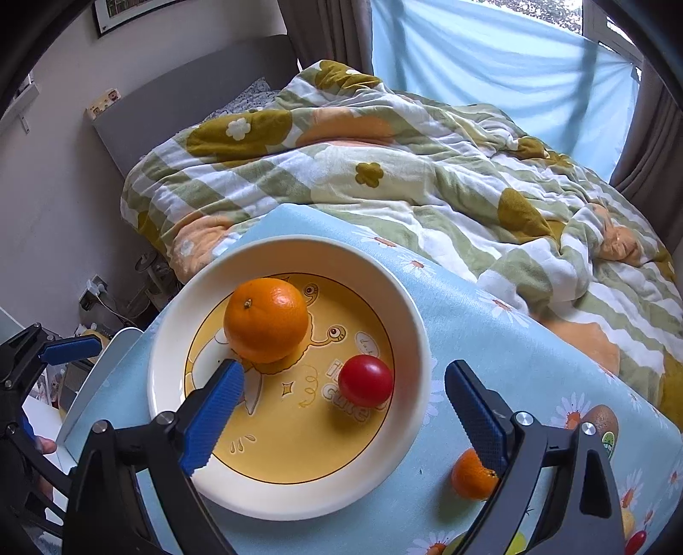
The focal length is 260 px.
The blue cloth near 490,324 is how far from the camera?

18.4 cm

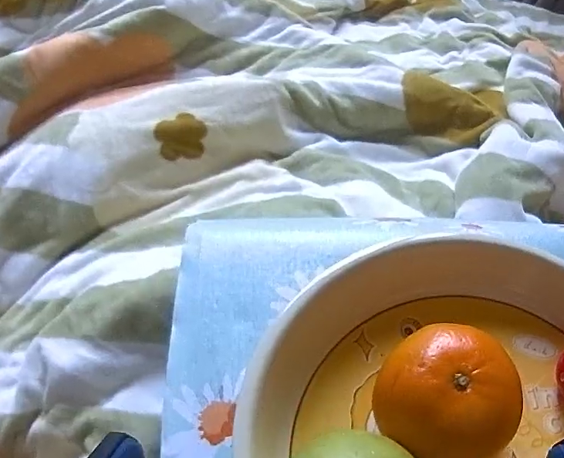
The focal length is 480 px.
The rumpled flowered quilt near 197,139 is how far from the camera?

58.0 cm

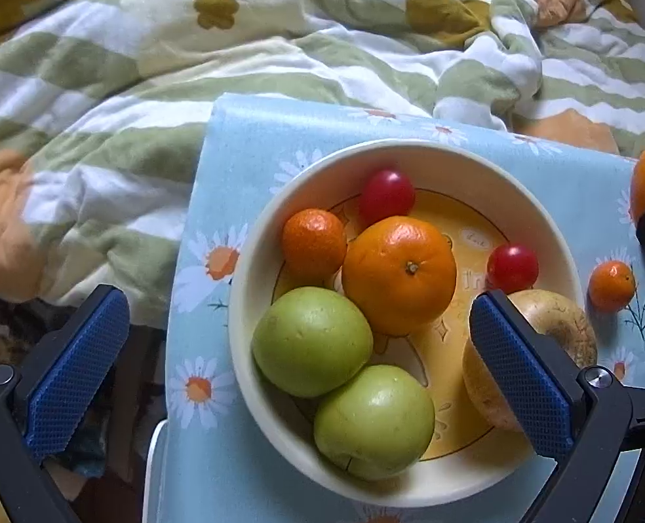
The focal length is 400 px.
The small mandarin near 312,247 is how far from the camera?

19.6 cm

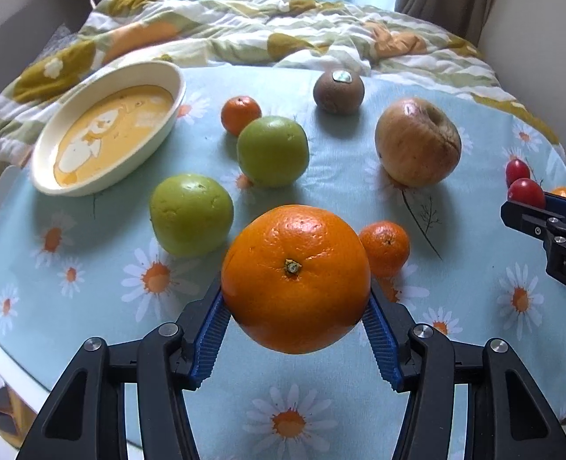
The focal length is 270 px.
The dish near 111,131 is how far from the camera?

24.2 cm

